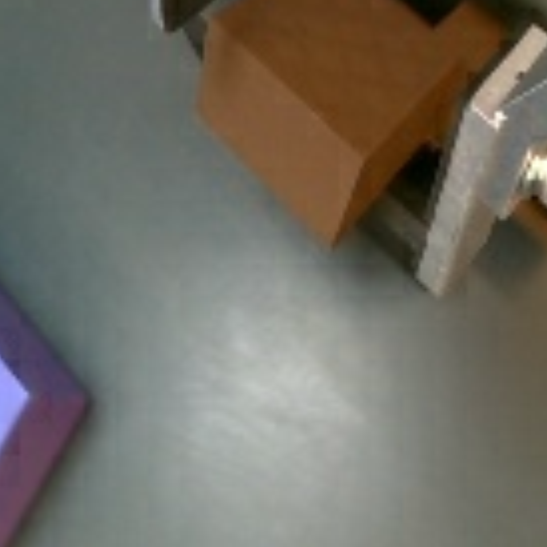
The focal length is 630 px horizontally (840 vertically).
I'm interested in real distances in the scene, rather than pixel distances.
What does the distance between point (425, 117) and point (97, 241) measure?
0.157m

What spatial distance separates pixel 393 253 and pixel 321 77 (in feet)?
0.271

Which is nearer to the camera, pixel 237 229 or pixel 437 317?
pixel 437 317

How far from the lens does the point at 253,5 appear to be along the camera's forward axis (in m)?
0.200

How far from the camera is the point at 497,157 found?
11.3 cm

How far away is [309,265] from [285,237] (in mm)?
14

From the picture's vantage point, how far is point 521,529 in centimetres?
24.4

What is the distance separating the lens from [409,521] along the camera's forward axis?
25.2 cm

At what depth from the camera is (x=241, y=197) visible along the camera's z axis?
281 millimetres

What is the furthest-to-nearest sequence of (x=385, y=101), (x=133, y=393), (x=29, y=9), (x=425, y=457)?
(x=29, y=9) → (x=133, y=393) → (x=425, y=457) → (x=385, y=101)

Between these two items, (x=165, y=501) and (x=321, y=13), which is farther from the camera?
(x=165, y=501)

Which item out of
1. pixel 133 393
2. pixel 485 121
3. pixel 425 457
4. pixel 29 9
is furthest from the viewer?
pixel 29 9

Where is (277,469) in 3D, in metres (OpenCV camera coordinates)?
(0.002, 0.061, 0.263)

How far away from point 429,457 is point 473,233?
0.453ft

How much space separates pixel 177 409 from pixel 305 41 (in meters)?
0.136

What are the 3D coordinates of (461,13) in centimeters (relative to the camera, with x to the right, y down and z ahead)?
(7.1, -7.4, 23.6)

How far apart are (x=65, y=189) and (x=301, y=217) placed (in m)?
0.146

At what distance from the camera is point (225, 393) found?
271mm

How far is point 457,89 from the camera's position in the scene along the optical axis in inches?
8.91

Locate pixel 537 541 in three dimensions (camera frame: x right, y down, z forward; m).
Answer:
(0.101, 0.077, 0.242)

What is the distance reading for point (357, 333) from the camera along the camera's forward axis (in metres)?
0.265

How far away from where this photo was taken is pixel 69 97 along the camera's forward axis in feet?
0.996

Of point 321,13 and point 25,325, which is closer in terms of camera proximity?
point 321,13
